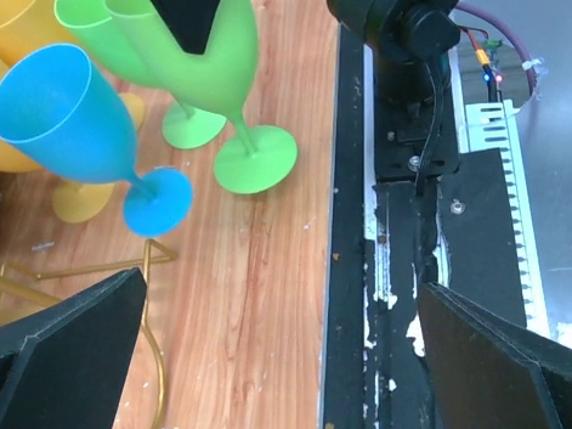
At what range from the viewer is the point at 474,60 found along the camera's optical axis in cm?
44.7

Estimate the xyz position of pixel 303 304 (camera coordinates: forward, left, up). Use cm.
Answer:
(38.3, -1.4, -7.3)

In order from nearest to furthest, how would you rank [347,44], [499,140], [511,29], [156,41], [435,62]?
[156,41], [435,62], [499,140], [511,29], [347,44]

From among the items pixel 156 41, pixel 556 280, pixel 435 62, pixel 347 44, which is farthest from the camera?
pixel 347 44

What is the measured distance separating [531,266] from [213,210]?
271 mm

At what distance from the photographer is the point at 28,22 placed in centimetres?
37.7

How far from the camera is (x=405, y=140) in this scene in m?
0.42

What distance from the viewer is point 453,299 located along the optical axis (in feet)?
0.40

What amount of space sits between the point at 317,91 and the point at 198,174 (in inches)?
5.67

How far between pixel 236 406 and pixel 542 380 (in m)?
0.32

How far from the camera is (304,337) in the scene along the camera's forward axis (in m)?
0.37

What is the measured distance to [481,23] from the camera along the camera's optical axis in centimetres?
45.9

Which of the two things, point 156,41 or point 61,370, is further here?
point 156,41

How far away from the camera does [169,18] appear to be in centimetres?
25.2

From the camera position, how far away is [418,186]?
0.40 m

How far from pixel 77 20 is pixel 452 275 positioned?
35.6 cm

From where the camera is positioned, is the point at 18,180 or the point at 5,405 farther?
the point at 18,180

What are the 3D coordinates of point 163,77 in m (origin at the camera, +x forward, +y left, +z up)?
(0.301, 0.077, 0.087)

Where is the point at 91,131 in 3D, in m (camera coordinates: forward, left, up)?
(0.324, 0.133, 0.056)

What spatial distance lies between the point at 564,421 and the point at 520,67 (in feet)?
1.40

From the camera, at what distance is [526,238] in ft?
1.18

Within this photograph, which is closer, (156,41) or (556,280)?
(156,41)

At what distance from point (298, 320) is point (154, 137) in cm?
25.7
